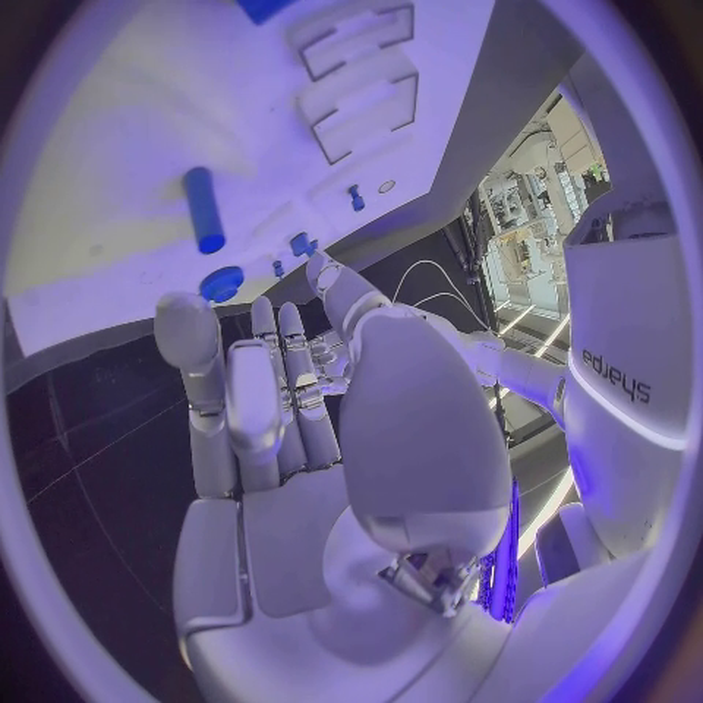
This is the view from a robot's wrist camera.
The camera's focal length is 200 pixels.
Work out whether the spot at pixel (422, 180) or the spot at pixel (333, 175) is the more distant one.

spot at pixel (422, 180)

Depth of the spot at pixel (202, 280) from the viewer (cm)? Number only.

21

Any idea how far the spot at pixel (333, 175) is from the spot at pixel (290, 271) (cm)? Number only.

23

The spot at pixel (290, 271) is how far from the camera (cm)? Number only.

37

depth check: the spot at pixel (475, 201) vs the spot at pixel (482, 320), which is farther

spot at pixel (482, 320)

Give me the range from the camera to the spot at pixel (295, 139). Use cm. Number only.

10

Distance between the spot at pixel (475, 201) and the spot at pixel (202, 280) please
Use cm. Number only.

80

